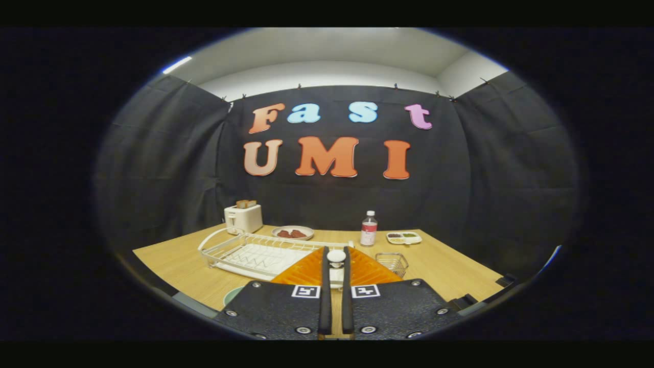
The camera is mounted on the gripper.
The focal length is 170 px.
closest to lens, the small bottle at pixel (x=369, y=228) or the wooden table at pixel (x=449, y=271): The wooden table.
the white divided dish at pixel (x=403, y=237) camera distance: 70 cm.
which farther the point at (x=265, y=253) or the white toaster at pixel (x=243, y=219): The white toaster at pixel (x=243, y=219).
